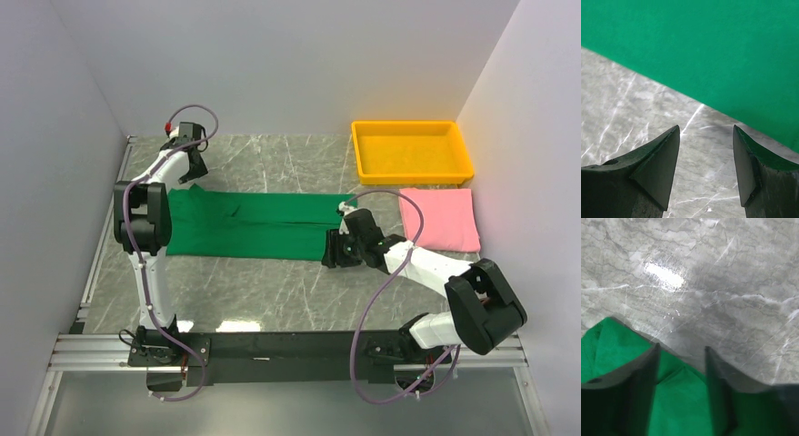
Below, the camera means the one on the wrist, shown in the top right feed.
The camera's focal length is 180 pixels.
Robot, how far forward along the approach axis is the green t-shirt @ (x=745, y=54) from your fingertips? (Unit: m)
Estimated 0.039 m.
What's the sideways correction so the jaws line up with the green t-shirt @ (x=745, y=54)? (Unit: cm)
About 3.1 cm right.
